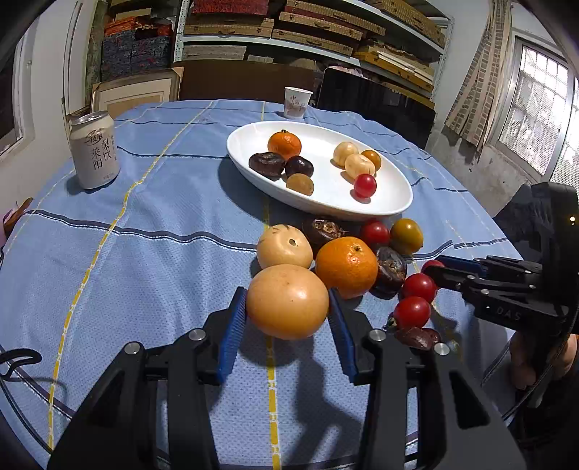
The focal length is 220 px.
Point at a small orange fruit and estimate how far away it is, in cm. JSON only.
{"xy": [346, 265], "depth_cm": 14.3}
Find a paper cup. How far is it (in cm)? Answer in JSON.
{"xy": [296, 100], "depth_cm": 48.2}
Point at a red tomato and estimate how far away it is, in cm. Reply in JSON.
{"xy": [411, 312], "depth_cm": 13.8}
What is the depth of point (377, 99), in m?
1.195
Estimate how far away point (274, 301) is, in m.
0.102
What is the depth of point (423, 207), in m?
0.305
